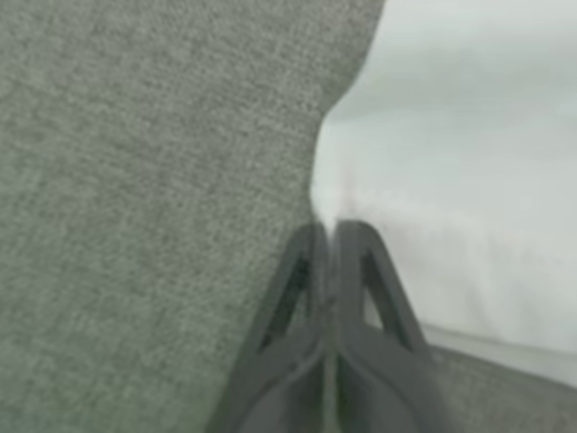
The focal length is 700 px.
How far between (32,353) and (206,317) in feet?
0.077

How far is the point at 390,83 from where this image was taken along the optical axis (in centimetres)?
10.7

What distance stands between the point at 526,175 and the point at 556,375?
31mm

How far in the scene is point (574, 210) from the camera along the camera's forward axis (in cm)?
10.3

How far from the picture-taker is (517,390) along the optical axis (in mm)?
101

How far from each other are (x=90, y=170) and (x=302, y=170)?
0.101 feet

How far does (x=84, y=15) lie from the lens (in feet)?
0.350

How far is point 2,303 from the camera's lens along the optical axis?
9.5cm

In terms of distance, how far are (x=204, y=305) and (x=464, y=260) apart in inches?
1.52

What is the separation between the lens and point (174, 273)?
3.88 inches

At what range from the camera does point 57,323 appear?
0.312 feet

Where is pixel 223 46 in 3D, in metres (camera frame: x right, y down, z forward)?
(-0.010, -0.027, 0.108)

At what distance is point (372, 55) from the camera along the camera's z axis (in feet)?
0.353

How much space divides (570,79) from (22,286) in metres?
0.087

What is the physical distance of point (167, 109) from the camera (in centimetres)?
10.4

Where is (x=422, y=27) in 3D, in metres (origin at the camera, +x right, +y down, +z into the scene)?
(0.021, -0.029, 0.105)

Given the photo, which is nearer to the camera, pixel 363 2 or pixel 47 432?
pixel 47 432

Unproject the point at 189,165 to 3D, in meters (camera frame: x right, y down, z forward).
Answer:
(-0.014, -0.008, 0.103)
